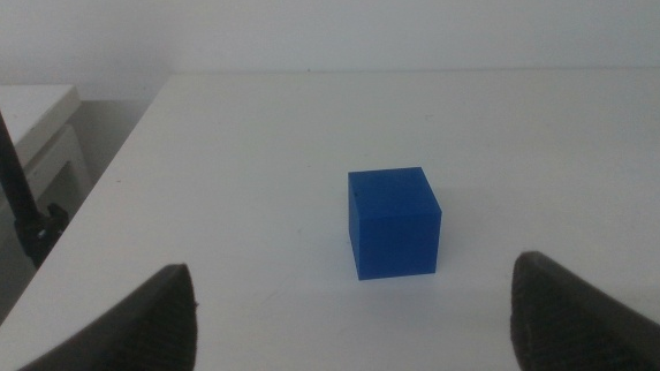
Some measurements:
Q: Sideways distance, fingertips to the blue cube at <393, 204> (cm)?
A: right by 2.8 cm
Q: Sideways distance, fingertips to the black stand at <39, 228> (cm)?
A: left by 27.0 cm
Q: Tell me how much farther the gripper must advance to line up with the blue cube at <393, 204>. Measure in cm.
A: 18.5 cm
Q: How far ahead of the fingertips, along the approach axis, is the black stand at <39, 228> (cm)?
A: 31.4 cm
